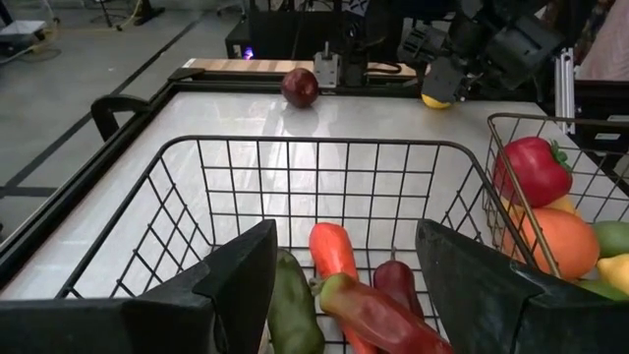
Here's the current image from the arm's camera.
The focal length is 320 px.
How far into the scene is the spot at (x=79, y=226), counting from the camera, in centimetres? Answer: Depth: 37.3 cm.
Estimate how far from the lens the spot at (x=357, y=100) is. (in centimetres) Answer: It's about 62.0 cm away.
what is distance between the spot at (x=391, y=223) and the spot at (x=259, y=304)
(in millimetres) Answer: Close to 314 mm.
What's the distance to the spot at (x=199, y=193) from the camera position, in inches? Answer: The depth is 16.5 in.
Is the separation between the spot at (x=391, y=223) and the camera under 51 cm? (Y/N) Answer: Y
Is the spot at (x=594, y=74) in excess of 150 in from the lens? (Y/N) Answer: N
